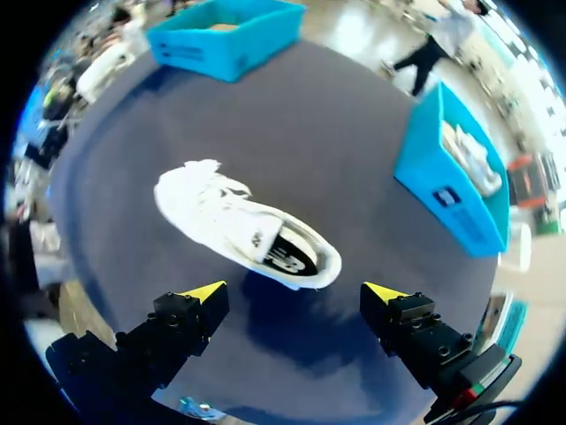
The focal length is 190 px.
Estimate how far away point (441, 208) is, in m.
0.312
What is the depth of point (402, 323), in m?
0.059
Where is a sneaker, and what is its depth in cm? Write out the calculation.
Location: (240, 222)
Endpoints: (226, 257), (264, 204)
Apparent size = sqrt((264 - 226)^2 + (257 - 204)^2) = 65 px
Physical size: about 7.5 cm
Depth = focal length * physical size / apparent size = 190 * 7.5 / 65 = 21.9 cm
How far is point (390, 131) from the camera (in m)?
0.365
